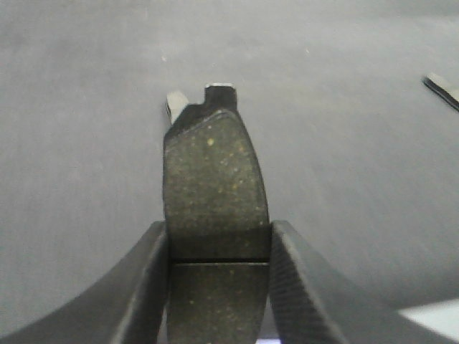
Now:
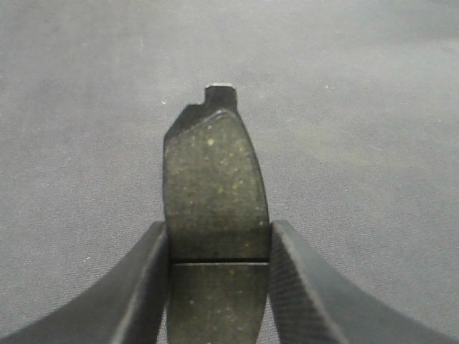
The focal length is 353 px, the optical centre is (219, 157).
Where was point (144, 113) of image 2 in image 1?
[147, 67]
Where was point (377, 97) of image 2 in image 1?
[351, 60]
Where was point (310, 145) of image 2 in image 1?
[288, 94]
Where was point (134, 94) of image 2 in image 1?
[139, 52]
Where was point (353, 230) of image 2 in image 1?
[317, 155]
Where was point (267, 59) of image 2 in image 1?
[257, 29]
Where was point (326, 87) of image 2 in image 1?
[307, 51]
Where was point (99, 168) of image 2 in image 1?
[109, 105]
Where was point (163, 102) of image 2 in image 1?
[164, 59]
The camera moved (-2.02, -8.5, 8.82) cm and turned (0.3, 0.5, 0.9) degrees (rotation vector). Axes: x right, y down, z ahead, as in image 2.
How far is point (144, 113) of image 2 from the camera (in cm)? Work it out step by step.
In image 1: (147, 67)
Lens distortion: small
Corrected for the turn = (147, 67) rotated by (-0.3, -0.5, -0.9) degrees = (142, 70)
Parallax in y = 70 - 113 = -43 px
Pixels from centre = 70 - 157 = -87 px
Depth = (focal length * move down - pixels from centre * move ahead) / parallax = (353 * (-8.5) - (-87) * 8.82) / (-43) = (-3000.5 - (-767.34)) / (-43) = -2233.16 / (-43) = 51.9 cm
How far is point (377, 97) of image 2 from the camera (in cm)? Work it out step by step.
In image 1: (351, 60)
Lens distortion: small
Corrected for the turn = (351, 60) rotated by (-0.3, -0.5, -0.9) degrees = (346, 60)
Parallax in y = 60 - 97 = -37 px
Pixels from centre = 60 - 157 = -97 px
Depth = (focal length * move down - pixels from centre * move ahead) / parallax = (353 * (-8.5) - (-97) * 8.82) / (-37) = (-3000.5 - (-855.54)) / (-37) = -2144.96 / (-37) = 58.0 cm
